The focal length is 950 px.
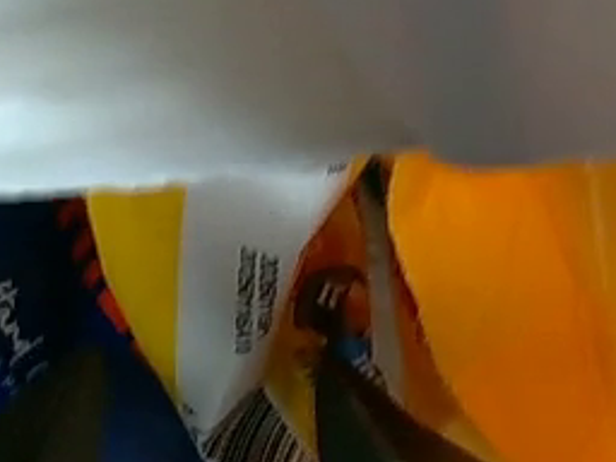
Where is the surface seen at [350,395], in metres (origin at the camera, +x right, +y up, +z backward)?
(0.005, -0.020, -0.118)

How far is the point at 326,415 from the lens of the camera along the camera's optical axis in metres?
0.127

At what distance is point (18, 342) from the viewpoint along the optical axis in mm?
138

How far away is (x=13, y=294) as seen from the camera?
136 millimetres

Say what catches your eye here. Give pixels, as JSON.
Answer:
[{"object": "orange packet", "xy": [578, 342]}, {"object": "barcoded packet", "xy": [244, 388]}]

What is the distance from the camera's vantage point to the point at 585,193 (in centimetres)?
13.6

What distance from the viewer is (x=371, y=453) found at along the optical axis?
3.86 inches

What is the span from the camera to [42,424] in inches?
4.12

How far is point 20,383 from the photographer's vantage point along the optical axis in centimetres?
14.0

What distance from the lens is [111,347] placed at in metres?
0.153
